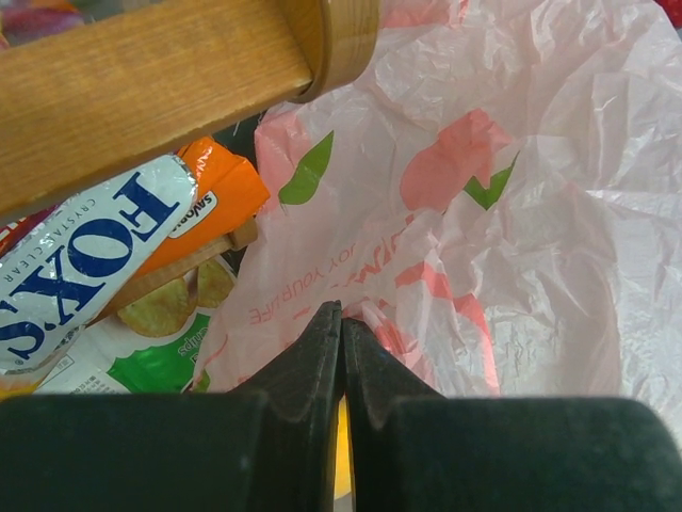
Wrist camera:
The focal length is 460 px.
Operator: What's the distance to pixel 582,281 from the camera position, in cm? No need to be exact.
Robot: Roughly 17 cm.
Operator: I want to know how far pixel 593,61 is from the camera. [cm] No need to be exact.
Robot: Roughly 20 cm.
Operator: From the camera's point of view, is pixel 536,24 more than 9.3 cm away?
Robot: Yes.
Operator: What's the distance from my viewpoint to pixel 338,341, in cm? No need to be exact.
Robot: Roughly 12 cm.
